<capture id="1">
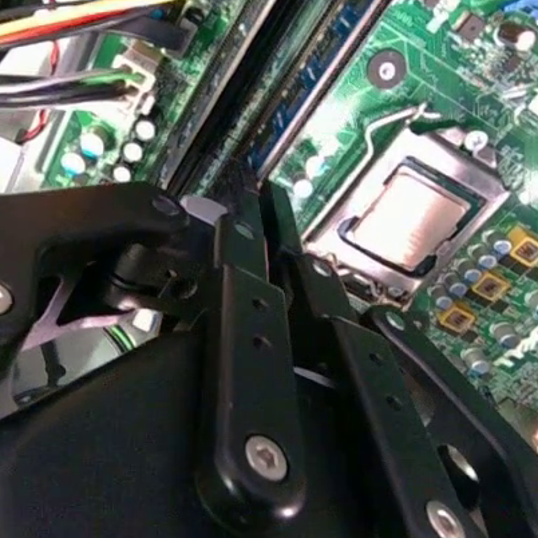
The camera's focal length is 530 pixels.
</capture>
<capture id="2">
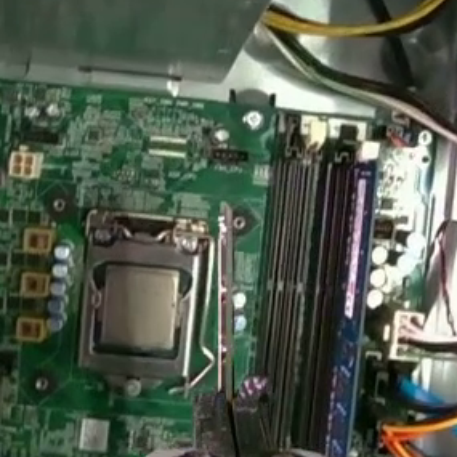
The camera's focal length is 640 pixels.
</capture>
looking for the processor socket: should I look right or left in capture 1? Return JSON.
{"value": "right"}
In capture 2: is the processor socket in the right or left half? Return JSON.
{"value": "left"}
